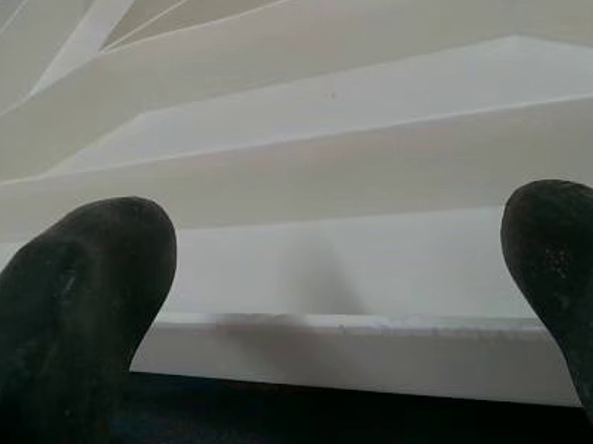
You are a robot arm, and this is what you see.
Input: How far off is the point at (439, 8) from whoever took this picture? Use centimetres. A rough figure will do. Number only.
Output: 18
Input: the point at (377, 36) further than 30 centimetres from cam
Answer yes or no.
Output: No
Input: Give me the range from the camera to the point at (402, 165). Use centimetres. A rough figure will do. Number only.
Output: 15
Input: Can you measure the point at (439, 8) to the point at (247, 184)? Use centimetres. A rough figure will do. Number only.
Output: 8
